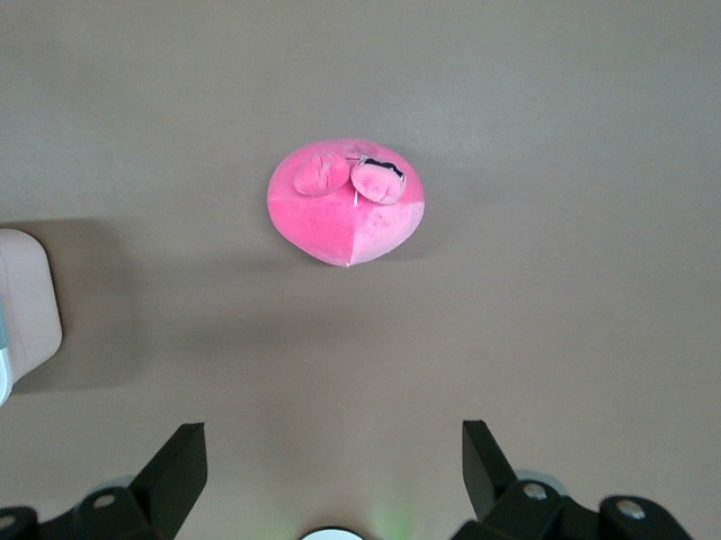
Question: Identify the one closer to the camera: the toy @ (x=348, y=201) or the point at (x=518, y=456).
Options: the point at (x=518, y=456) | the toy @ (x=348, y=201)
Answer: the toy @ (x=348, y=201)

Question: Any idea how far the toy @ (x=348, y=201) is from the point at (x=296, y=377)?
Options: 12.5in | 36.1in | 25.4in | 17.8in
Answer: 12.5in

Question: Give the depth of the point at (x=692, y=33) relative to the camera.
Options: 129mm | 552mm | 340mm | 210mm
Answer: 552mm

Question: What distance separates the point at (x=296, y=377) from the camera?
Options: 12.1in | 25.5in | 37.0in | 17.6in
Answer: 25.5in

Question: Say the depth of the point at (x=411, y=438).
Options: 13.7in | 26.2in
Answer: 26.2in

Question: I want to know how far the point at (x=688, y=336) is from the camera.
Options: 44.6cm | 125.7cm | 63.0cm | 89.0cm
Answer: 63.0cm

